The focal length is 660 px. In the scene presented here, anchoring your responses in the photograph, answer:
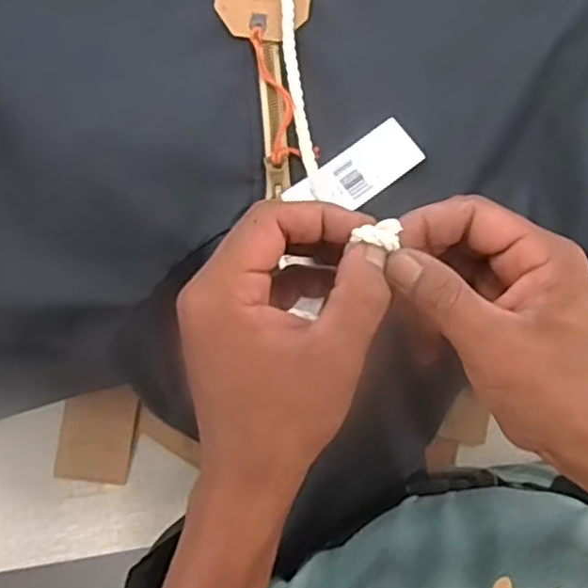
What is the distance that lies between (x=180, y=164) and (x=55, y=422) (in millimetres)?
286

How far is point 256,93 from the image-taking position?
0.396 metres

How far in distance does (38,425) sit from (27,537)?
0.279 ft

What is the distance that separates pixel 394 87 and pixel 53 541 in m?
0.437

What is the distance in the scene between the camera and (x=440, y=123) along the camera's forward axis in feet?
1.250

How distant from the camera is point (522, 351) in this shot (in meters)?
0.257

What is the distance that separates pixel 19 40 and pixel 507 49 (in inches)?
11.34

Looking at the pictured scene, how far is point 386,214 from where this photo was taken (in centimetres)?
37.6

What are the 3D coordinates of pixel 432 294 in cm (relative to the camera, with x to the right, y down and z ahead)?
(5.8, 0.0, 26.9)

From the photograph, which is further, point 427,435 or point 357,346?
point 427,435

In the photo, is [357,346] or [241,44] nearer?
[357,346]

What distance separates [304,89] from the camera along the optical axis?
394 mm

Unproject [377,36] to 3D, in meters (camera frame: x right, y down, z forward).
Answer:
(0.053, -0.162, 0.398)

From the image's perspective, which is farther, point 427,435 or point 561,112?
point 427,435

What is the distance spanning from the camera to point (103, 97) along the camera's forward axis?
38.6cm

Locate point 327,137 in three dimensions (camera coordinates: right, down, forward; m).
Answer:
(0.021, -0.094, 0.387)

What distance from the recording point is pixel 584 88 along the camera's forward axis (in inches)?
14.58

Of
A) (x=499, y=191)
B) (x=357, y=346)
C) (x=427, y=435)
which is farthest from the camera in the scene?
(x=427, y=435)

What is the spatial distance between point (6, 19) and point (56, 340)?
0.186 metres

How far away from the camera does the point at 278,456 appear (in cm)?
27.0

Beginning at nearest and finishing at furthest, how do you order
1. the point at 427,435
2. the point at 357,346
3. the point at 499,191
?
the point at 357,346
the point at 499,191
the point at 427,435

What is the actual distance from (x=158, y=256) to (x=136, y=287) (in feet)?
0.068

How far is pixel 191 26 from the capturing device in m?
0.403
